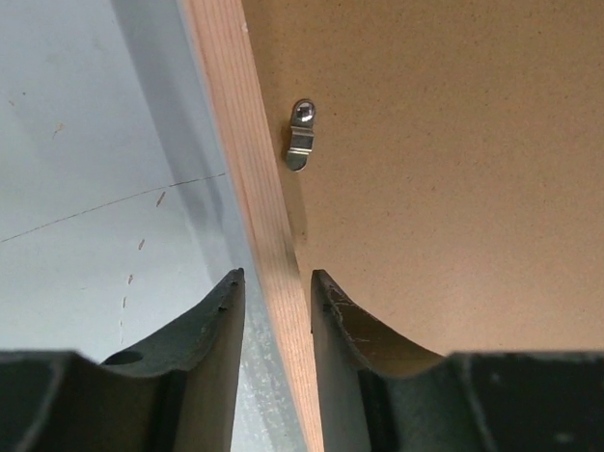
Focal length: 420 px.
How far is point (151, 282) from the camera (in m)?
0.162
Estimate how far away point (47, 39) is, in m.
0.115
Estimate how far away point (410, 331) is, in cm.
20.3
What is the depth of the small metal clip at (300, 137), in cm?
14.2
